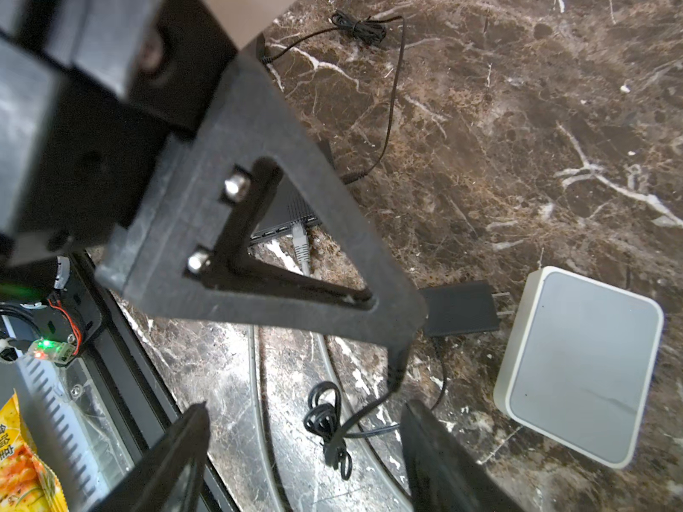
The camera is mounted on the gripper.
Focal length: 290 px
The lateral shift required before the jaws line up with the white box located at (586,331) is nineteen centimetres to the right.
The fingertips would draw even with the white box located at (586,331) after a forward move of nine centimetres.
